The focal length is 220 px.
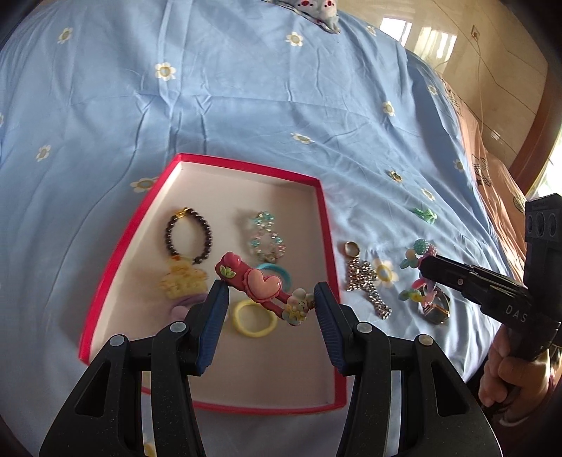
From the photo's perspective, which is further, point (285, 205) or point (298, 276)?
point (285, 205)

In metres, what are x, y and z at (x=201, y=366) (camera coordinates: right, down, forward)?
(-0.025, 0.049, 0.064)

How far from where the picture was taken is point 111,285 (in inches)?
6.02

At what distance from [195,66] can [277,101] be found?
20.3cm

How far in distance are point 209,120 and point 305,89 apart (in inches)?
9.61

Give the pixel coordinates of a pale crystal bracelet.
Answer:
(266, 235)

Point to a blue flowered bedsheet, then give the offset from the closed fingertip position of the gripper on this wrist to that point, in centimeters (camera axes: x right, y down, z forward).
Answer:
(245, 88), offset (-5.6, -35.0, 27.1)

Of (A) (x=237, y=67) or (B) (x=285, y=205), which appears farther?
(A) (x=237, y=67)

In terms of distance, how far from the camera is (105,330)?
137mm

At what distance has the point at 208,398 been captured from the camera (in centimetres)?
12.9

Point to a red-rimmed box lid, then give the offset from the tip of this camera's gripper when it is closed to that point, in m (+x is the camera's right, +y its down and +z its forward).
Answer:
(116, 253), offset (-0.144, -0.014, 0.034)

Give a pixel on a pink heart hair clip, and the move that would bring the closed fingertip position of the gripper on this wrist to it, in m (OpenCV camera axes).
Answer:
(261, 288), offset (-0.005, -0.004, -0.018)

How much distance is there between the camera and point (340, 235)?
0.913ft

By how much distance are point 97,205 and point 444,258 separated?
378mm

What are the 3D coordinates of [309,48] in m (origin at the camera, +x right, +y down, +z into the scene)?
(0.098, -0.465, 0.400)

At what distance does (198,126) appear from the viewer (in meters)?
0.374

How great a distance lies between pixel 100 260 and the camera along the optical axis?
17.2cm

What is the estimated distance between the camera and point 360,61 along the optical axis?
436mm

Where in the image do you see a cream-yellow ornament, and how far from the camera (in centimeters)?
(181, 283), 16.9 centimeters

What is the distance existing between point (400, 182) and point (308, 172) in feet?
0.809

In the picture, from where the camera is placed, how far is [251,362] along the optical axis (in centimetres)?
15.8

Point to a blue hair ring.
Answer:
(279,272)

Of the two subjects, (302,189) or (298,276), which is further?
(302,189)
